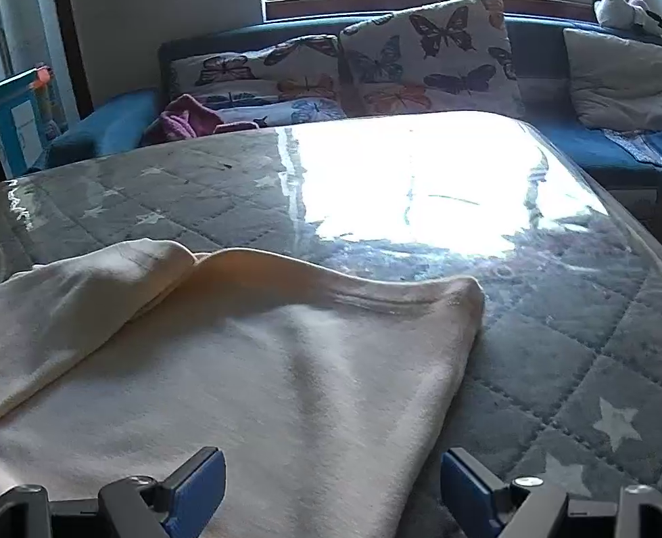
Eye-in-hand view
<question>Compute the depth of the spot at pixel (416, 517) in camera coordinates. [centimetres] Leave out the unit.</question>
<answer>15.2</answer>
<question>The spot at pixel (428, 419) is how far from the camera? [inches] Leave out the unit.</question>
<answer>7.1</answer>
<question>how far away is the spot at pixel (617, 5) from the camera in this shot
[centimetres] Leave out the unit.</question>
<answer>166.5</answer>
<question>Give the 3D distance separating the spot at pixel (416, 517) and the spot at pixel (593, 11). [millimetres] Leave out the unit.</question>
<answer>2616</answer>
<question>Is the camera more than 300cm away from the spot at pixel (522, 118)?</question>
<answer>nope</answer>
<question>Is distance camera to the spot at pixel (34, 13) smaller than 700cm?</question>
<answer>yep</answer>
